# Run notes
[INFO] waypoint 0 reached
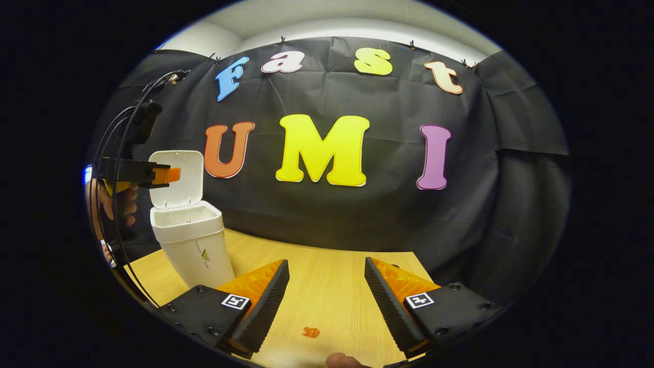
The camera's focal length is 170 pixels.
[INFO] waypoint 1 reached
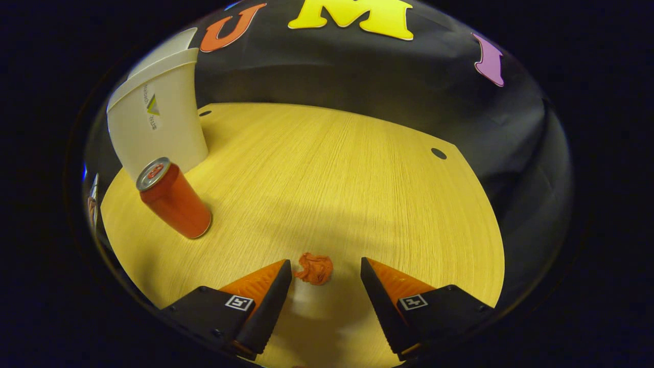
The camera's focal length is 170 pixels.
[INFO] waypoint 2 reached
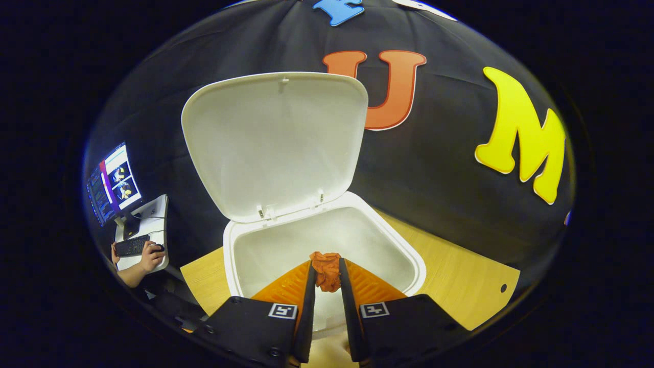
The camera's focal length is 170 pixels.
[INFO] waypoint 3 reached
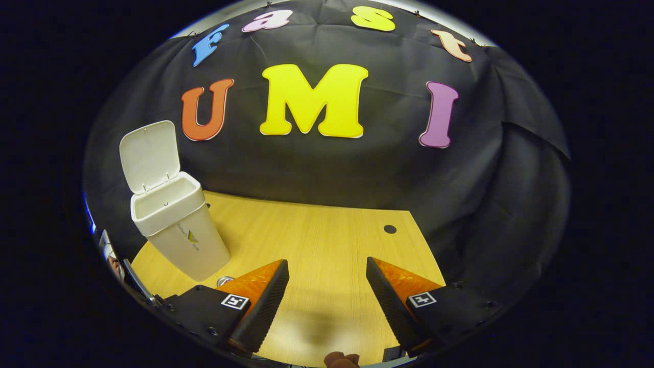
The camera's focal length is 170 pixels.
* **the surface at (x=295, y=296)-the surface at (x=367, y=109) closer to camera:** surface at (x=295, y=296)
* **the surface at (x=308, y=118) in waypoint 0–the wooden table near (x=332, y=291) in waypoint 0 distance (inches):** 28.7
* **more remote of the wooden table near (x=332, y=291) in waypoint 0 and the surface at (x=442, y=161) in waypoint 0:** surface at (x=442, y=161) in waypoint 0
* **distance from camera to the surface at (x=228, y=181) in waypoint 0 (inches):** 27.2
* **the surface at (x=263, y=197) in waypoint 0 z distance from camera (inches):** 26.6
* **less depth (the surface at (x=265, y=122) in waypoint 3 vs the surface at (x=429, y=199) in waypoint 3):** surface at (x=265, y=122) in waypoint 3
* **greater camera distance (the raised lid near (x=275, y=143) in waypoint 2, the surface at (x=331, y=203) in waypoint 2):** surface at (x=331, y=203) in waypoint 2
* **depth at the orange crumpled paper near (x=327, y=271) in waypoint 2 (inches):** 4.7
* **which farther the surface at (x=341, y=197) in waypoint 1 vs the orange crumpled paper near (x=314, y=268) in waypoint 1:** surface at (x=341, y=197) in waypoint 1
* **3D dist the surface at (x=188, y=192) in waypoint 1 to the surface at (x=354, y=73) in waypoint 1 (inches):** 19.4
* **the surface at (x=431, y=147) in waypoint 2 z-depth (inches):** 13.2
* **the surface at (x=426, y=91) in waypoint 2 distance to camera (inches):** 10.7
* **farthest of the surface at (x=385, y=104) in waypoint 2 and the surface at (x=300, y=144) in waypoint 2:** surface at (x=385, y=104) in waypoint 2
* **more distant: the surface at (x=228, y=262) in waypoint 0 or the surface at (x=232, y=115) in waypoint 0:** surface at (x=232, y=115) in waypoint 0
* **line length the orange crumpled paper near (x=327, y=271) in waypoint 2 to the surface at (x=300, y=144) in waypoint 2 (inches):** 5.7
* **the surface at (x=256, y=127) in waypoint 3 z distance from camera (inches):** 20.1
